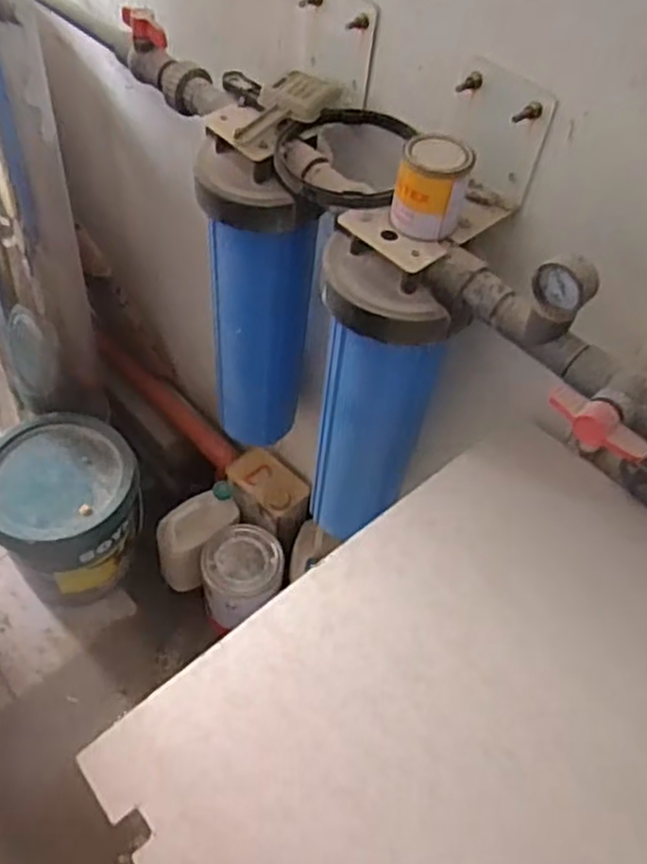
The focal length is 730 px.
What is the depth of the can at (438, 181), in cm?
72.8
